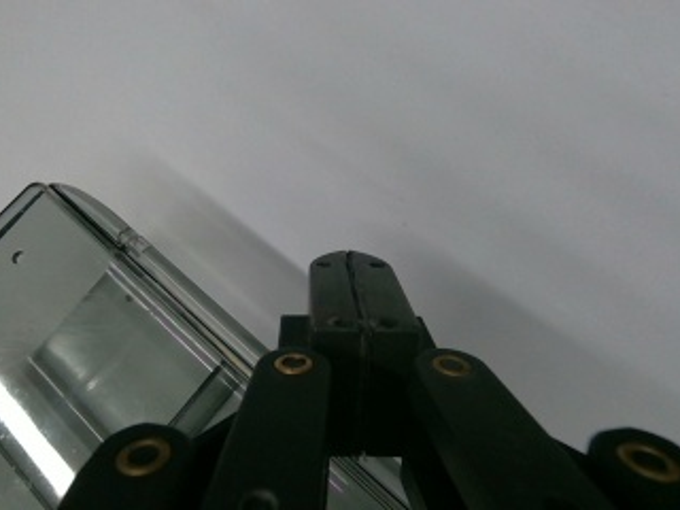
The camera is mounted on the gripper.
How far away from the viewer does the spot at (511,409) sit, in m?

I'd say 0.064 m.

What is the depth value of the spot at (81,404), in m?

That's 0.135 m.

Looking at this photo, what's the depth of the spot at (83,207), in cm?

About 16.1 cm from the camera.

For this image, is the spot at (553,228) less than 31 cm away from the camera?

Yes.

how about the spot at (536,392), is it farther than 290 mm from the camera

No.

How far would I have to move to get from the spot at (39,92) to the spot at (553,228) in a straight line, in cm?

Somewhere around 20.1 cm.

